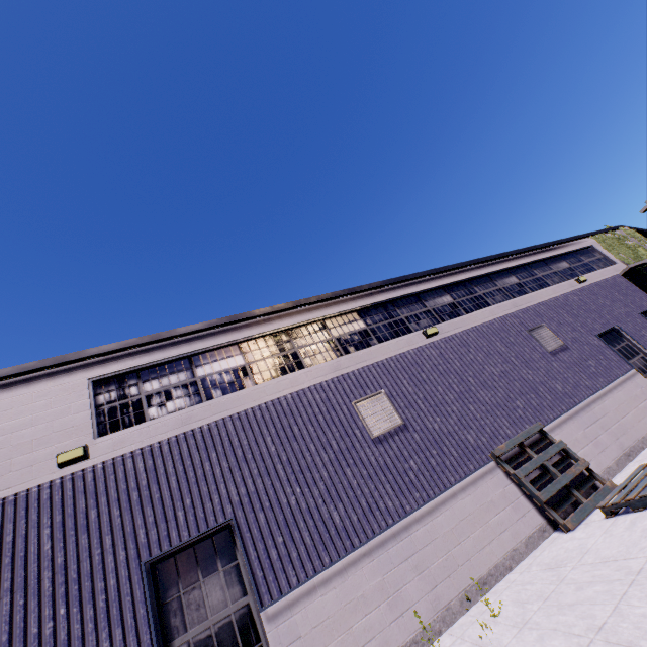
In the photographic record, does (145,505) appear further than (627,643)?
Yes

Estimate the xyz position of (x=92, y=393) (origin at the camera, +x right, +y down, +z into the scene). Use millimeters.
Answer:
(-5099, 1551, 7141)

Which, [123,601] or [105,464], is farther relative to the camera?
[105,464]

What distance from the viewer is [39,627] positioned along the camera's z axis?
15.8 ft

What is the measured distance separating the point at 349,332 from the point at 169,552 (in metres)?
6.63

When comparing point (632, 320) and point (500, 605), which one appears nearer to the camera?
point (500, 605)

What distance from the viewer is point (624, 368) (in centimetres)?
1107

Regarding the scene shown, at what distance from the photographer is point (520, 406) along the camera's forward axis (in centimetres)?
916

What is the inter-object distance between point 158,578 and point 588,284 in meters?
17.8

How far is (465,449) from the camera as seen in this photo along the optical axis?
26.2 feet

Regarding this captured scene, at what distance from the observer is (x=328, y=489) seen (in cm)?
679

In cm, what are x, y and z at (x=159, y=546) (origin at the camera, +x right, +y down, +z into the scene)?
(-288, 391, 567)

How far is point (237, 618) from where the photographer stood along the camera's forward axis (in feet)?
17.7

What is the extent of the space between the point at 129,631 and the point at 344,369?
6.26 metres

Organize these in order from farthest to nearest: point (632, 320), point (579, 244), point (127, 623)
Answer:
1. point (579, 244)
2. point (632, 320)
3. point (127, 623)

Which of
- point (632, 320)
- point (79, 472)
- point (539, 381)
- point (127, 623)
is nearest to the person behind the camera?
point (127, 623)

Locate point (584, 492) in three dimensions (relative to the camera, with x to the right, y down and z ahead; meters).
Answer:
(6.37, 4.13, 7.88)

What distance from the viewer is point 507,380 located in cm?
969

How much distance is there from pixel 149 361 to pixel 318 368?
419cm

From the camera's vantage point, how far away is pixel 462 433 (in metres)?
8.27

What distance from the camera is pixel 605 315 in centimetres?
1284

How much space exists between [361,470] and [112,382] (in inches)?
237

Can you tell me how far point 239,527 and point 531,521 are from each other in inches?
250
